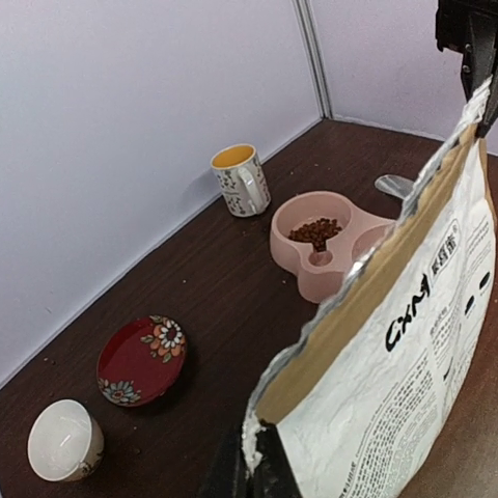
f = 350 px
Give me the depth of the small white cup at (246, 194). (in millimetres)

Close to 629 millimetres.

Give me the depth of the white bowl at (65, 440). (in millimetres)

Close to 406 millimetres.

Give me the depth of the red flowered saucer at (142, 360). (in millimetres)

Close to 498 millimetres.

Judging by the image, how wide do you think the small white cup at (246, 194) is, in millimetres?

It measures about 83 millimetres.

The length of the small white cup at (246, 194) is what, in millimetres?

My estimate is 141 millimetres.

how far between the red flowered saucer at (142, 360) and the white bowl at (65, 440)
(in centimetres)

Best guess: 17.1 centimetres.

